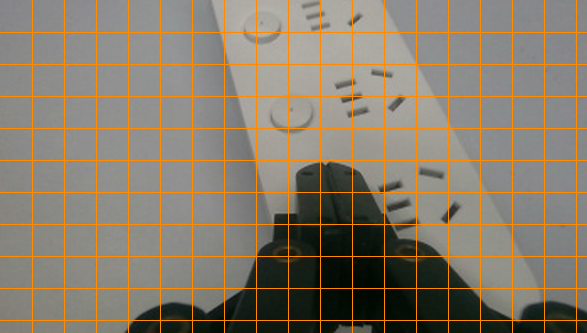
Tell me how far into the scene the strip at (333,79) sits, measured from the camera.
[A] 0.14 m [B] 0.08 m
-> A
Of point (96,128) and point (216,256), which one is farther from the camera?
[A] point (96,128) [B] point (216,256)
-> A
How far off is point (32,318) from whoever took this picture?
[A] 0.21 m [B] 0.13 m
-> B
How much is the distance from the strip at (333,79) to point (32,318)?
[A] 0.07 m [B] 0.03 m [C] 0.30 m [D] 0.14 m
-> D
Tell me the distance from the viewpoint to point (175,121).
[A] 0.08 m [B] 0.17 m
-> B
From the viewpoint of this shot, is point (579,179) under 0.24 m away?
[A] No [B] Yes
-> B
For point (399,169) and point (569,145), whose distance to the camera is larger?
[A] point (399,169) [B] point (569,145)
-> B
